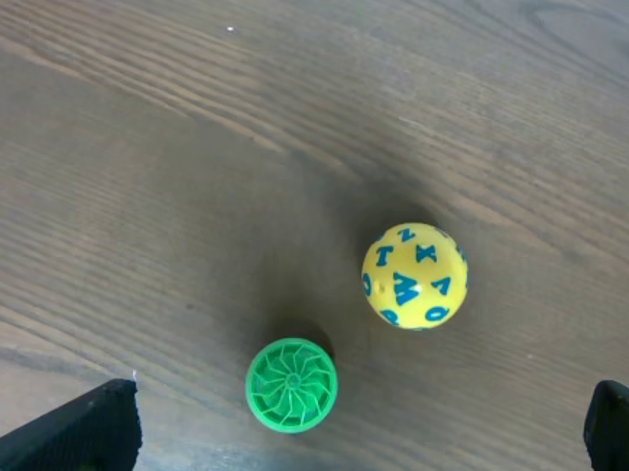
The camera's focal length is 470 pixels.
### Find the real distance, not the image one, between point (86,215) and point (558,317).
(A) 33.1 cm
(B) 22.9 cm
A

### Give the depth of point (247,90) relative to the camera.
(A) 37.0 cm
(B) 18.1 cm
A

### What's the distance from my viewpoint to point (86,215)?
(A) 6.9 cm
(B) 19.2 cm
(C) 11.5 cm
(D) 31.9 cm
D

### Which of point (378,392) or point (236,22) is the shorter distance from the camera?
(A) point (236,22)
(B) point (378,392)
B

